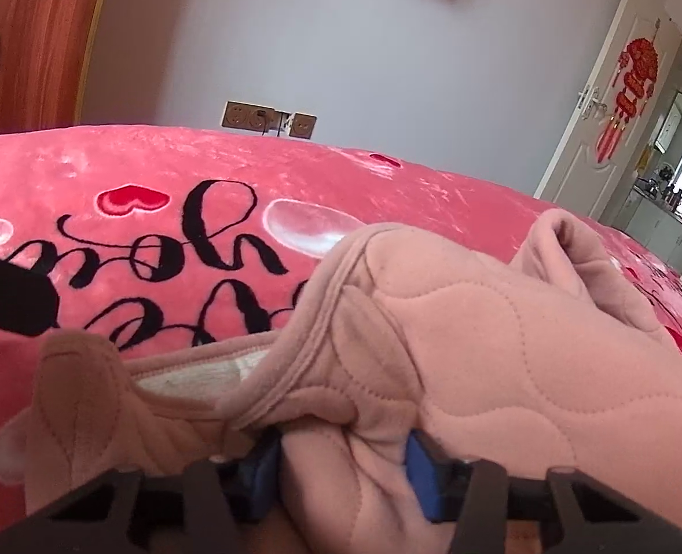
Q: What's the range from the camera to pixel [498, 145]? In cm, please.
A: 182.7
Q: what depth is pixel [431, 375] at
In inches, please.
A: 4.9
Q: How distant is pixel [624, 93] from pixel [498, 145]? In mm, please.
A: 956
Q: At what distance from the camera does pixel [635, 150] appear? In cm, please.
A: 219.2
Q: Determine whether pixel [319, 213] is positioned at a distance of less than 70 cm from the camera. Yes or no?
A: Yes
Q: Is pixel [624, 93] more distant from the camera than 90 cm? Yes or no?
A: Yes
